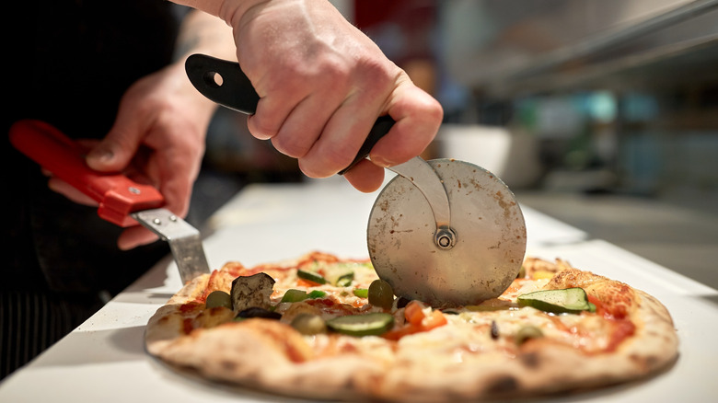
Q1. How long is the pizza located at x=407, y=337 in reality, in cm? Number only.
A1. 29.4

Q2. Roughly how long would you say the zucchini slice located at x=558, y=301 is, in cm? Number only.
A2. 4.7

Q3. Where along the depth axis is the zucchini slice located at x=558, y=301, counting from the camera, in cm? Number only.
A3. 52.6

